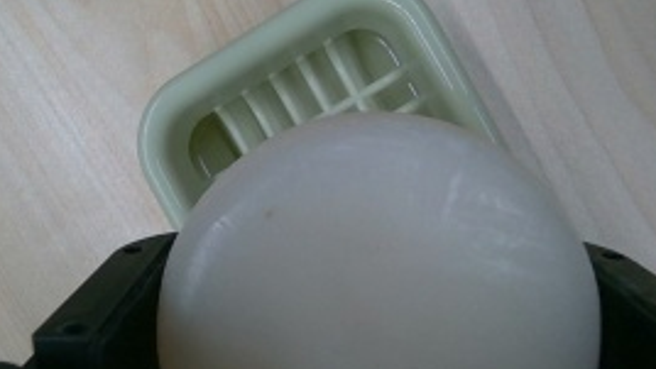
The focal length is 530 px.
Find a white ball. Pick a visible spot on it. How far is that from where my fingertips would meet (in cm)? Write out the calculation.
Where the fingertips would meet: at (352, 257), depth ≈ 11.2 cm
White ball: at (380, 301), depth ≈ 7.2 cm
Forward = object depth − fingertip depth = 7.2 − 11.2 = -4.0 cm
Right of the fingertips ≈ 0.1 cm
Down from the fingertips ≈ 0.4 cm
Distance = √(forward² + right² + down²) = √((-4.0)² + 0.1² + 0.4²) = 4.0 cm
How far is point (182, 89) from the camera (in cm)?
13.9
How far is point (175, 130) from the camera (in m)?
0.142
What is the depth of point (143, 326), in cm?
7.8
